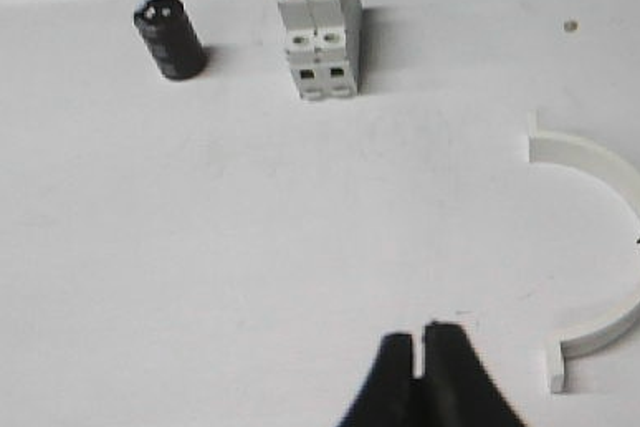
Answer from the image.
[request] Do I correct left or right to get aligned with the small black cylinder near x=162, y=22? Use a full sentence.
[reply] Relative to the gripper, the small black cylinder near x=162, y=22 is on the left.
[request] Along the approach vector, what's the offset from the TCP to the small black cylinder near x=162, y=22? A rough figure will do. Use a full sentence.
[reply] The fingertips would draw level with the small black cylinder near x=162, y=22 after a forward move of 0.37m.
